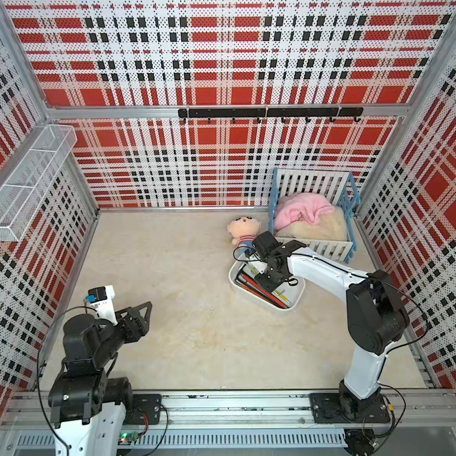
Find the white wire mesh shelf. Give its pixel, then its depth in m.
(6, 218), 0.695 m
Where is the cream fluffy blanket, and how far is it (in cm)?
(291, 209), 102.1 cm
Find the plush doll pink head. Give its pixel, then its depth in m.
(245, 226), 1.067 m
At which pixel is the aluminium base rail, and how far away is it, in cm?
(163, 424), 72.3 cm
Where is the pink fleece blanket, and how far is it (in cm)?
(292, 206), 100.9 cm
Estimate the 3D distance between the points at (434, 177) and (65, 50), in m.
1.149
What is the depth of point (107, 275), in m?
1.023
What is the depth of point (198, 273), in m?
1.035
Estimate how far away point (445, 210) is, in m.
0.807
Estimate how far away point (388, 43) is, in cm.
78.5
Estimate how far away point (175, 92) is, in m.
0.886
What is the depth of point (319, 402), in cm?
75.2
